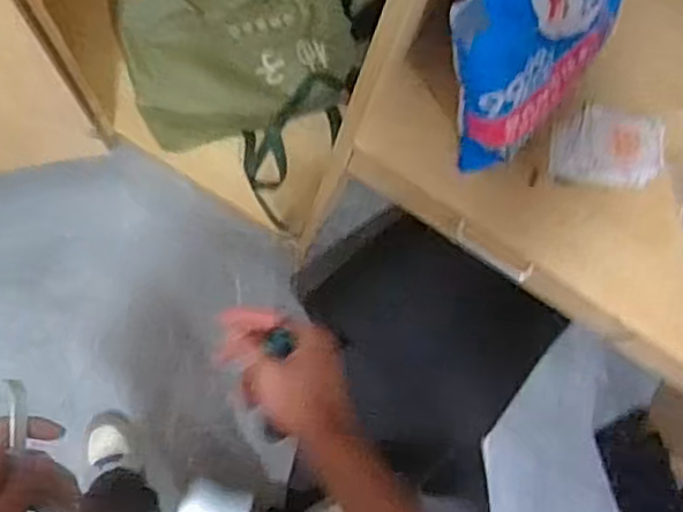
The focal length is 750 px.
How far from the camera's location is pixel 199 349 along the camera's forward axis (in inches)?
54.76

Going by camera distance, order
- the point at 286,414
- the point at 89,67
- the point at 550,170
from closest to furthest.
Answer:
1. the point at 286,414
2. the point at 550,170
3. the point at 89,67

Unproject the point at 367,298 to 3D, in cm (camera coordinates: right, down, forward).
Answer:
(5.1, 8.3, 142.9)

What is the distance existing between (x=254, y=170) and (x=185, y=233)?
0.174 m

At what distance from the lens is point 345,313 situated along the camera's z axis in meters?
1.429

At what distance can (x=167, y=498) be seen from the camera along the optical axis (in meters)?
1.347

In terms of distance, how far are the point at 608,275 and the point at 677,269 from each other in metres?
0.072

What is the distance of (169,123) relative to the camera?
53.08 inches

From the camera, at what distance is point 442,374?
4.592ft

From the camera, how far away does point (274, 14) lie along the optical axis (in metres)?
1.400

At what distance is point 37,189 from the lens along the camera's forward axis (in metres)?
1.348

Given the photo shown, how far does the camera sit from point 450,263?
56.35 inches

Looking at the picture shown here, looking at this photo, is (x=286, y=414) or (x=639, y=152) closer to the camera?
(x=286, y=414)

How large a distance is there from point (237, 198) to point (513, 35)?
2.693ft

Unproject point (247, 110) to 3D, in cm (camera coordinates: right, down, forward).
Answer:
(-16.2, -25.1, 134.4)

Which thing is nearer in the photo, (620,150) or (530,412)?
(620,150)

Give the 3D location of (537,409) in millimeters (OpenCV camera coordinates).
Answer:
(378, 298, 1410)

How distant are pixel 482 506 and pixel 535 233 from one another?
28.46 inches

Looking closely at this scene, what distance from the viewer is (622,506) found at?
1384mm

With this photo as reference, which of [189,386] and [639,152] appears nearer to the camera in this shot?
[639,152]

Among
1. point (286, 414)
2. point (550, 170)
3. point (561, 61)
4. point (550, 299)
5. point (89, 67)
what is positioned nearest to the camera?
point (286, 414)

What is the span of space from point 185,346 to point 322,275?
0.288m

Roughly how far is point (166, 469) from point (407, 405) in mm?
461
